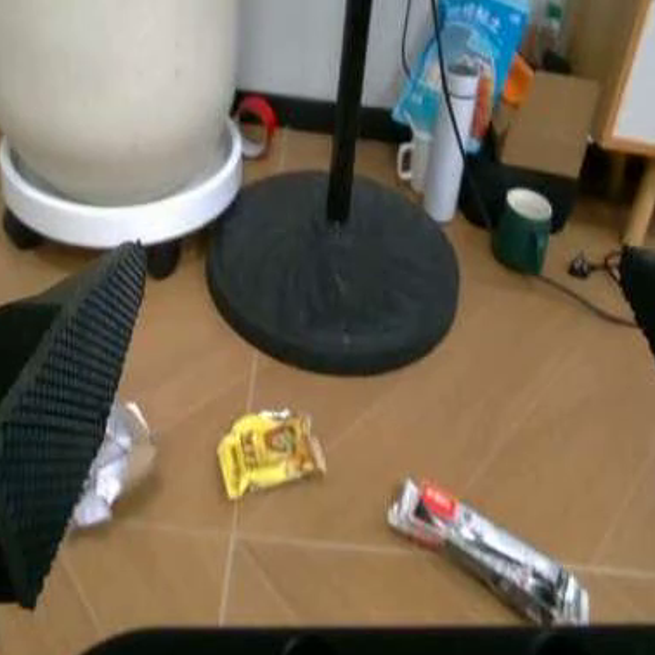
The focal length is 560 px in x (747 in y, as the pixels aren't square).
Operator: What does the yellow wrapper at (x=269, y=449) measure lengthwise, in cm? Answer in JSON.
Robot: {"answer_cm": 11.9}
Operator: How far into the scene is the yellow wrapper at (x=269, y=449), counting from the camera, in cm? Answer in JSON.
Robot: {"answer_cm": 69.4}
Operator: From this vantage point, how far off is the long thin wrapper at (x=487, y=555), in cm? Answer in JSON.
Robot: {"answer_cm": 60.6}
